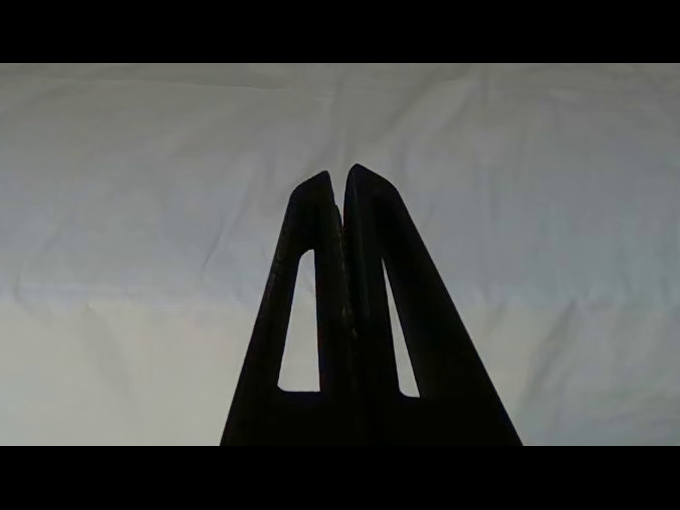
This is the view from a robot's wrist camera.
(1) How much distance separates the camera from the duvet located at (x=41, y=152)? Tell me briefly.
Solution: It's roughly 15.0 in from the lens.
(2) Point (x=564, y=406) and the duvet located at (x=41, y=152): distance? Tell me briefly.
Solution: That's roughly 13.2 in.
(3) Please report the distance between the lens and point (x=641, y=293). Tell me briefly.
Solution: 14.1 in.
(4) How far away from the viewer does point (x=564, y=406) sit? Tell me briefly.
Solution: Around 14.4 in.
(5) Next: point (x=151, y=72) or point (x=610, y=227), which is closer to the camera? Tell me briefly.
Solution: Should be point (x=610, y=227).
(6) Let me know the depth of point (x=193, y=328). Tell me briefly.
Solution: Roughly 13.7 in from the viewpoint.
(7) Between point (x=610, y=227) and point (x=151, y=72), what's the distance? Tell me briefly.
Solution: Just about 12.1 in.
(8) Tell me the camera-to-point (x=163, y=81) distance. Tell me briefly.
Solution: 16.9 in.
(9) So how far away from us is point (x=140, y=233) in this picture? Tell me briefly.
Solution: 14.0 in, roughly.
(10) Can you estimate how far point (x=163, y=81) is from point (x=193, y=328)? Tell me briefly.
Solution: Roughly 7.2 in in a straight line.
